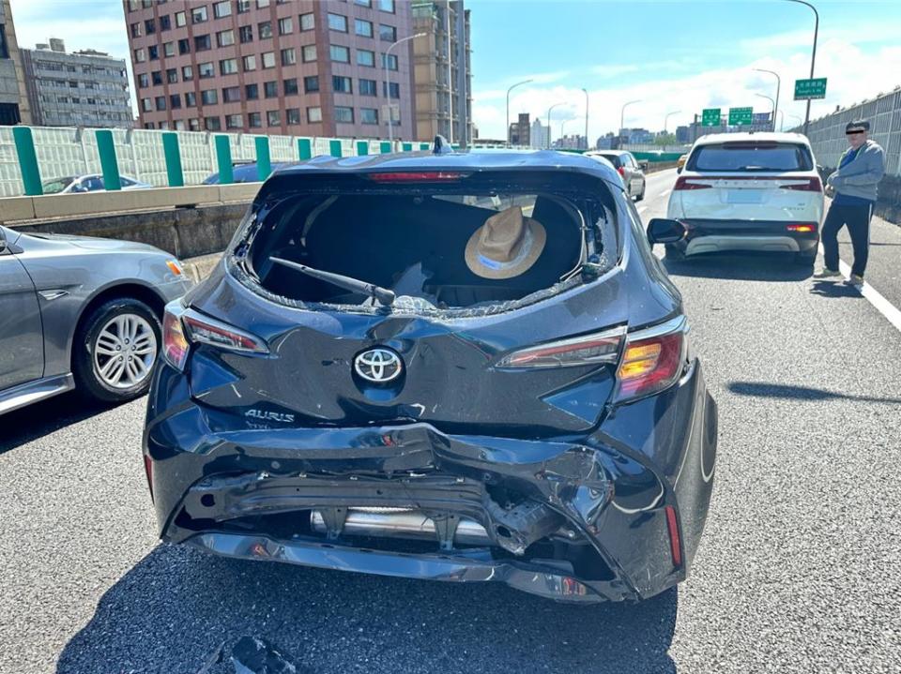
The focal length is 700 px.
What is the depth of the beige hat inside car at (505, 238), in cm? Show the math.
Opposite edges: (476, 275), (533, 218)
Real size ≈ 33.4 cm
Size in the image = √((533 − 476)² + (275 − 218)²) = 81 px
Distance from the camera = focal length × real size ÷ size in the image = 700 × 33.4 ÷ 81 = 288.6 cm
